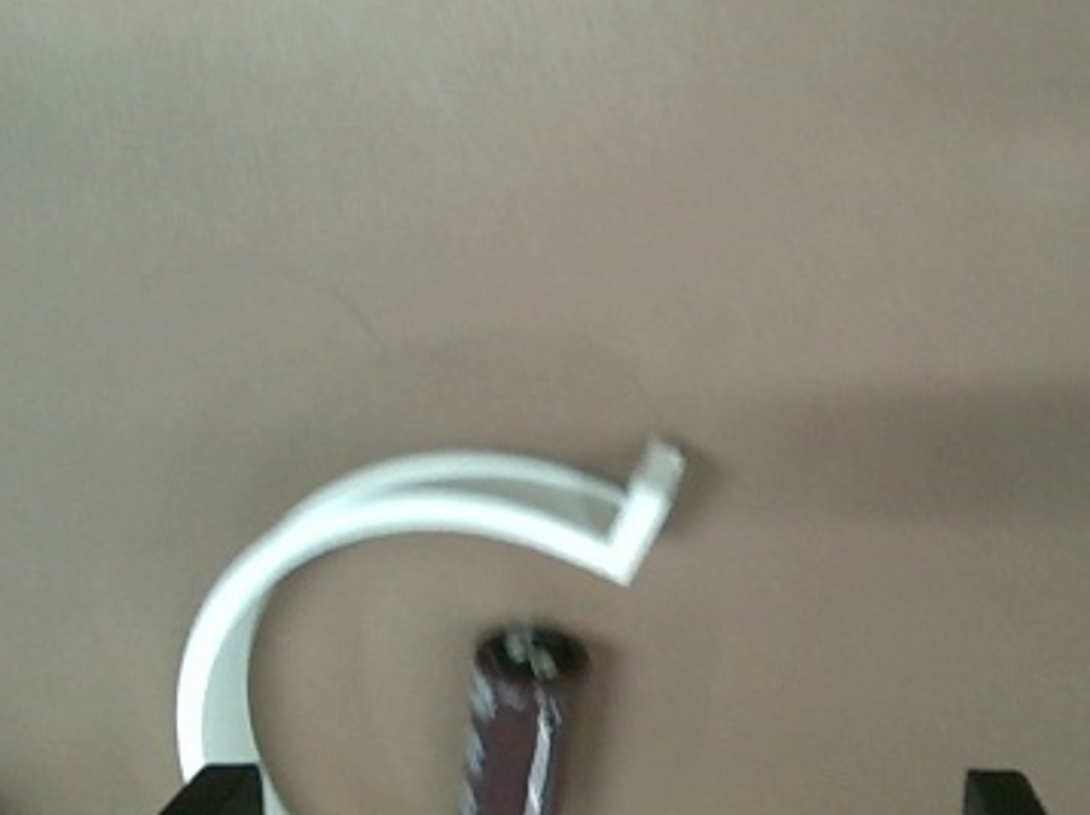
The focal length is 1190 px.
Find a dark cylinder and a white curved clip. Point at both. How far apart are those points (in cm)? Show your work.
Dark cylinder: pixel (520, 749), depth ≈ 29.2 cm
White curved clip: pixel (254, 618), depth ≈ 31.7 cm
Gap across the image ≈ 8.0 cm
Depth gap = 31.7 - 29.2 = 2.5 cm
Total distance = sqrt(gap across the image^2 + depth gap^2) = sqrt(8.0^2 + 2.5^2) = 8.4 cm
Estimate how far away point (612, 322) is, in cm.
28.3
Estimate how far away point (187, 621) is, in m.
0.325
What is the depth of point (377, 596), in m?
0.315
